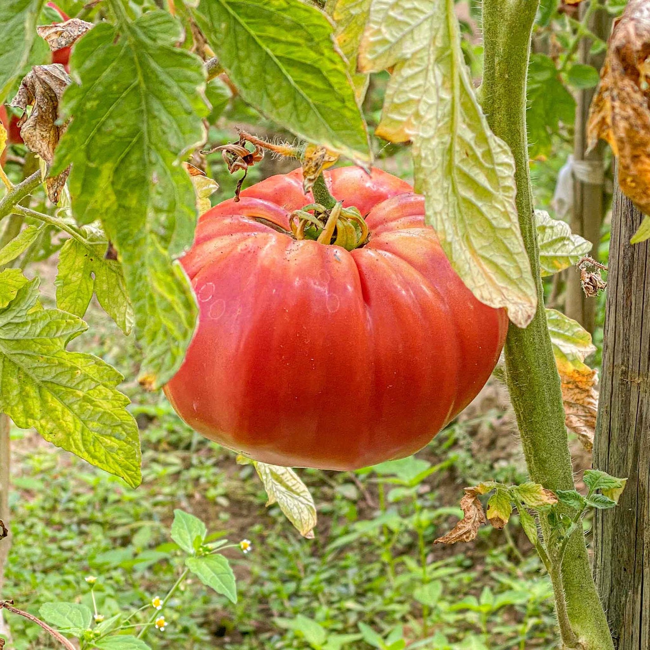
The green leaf at pixel (140,169): how wide?
=> Something like 1.6 inches.
Not the length, the width: how wide is the red tomato at pixel (329,331)?
=> I'd say 4.0 inches.
Checking: how far is the green leaf at pixel (140,169) from my camera right now?
=> 14.3 inches.
For this image, determine the depth of the withered leaf at pixel (43,116).
=> It's roughly 18.2 inches from the lens.
